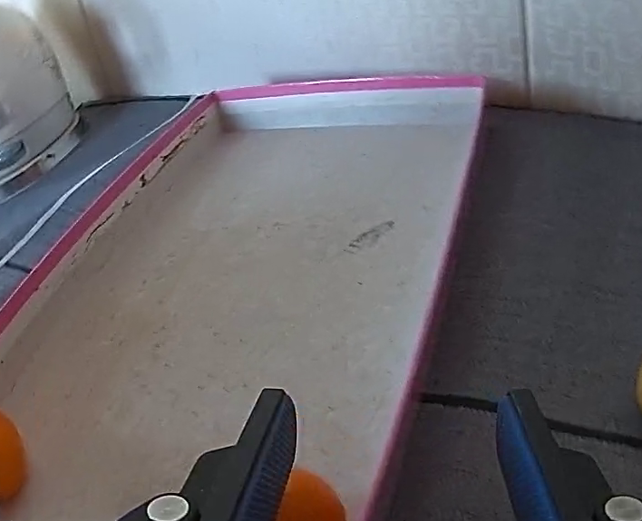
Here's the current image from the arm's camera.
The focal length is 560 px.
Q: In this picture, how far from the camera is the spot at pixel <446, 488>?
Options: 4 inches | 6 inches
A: 6 inches
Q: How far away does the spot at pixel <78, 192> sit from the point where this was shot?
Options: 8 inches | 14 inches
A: 14 inches
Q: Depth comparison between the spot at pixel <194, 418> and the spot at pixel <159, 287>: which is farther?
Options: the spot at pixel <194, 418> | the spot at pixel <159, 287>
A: the spot at pixel <159, 287>
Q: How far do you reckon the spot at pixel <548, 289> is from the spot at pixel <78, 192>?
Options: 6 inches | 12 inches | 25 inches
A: 12 inches
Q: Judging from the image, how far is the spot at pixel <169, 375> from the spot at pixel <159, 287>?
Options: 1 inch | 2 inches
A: 2 inches
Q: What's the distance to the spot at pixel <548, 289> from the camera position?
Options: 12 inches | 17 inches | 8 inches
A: 8 inches
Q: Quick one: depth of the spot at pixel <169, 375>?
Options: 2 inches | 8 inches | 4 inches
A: 8 inches
